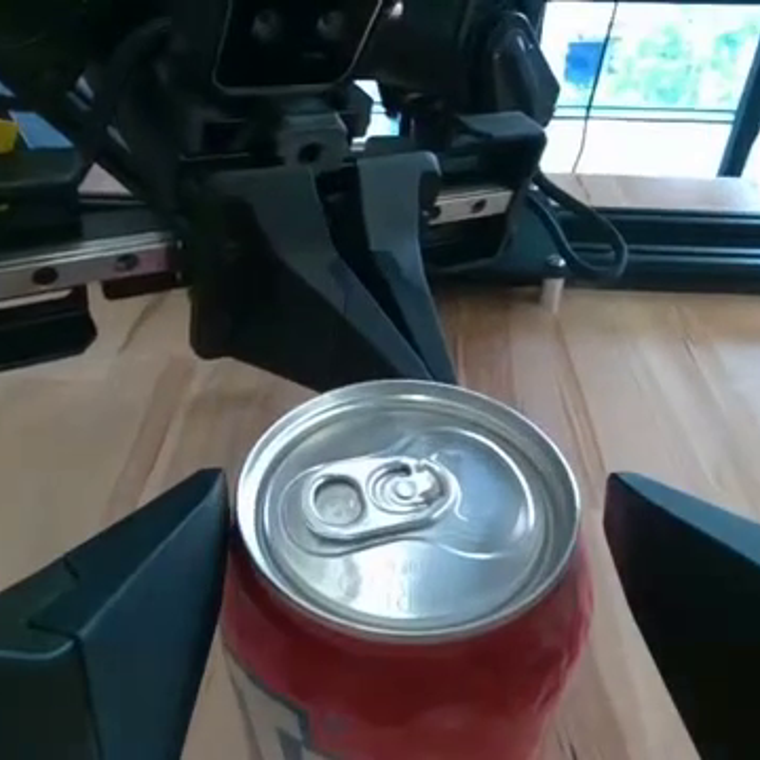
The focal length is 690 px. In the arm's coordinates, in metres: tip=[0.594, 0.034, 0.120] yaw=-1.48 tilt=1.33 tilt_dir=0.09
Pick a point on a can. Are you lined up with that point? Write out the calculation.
Can: at (406, 613)
Going straight down, the gripper lands at: (435, 499)
Error right in the image ~ -0.005 m
Error up in the image ~ -0.021 m
Image right, in the arm's axes = (cos(yaw), sin(yaw)) = (cos(-1.48), sin(-1.48)) = (0.091, -0.996)
Image up, in the arm's axes = (-sin(yaw), cos(yaw)) = (0.996, 0.091)
Move = error right * image right + error up * image up = -0.005 * (0.091, -0.996) + (-0.021) * (0.996, 0.091) = (-0.021, 0.003) m
Goal = tip + move = (0.594, 0.034) + (-0.021, 0.003) = (0.573, 0.037) m
Distance to move = sqrt((-0.021)**2 + 0.003**2) = 0.021 m
Lined up (within 0.02 m)? 0.021 >= 0.02, so no
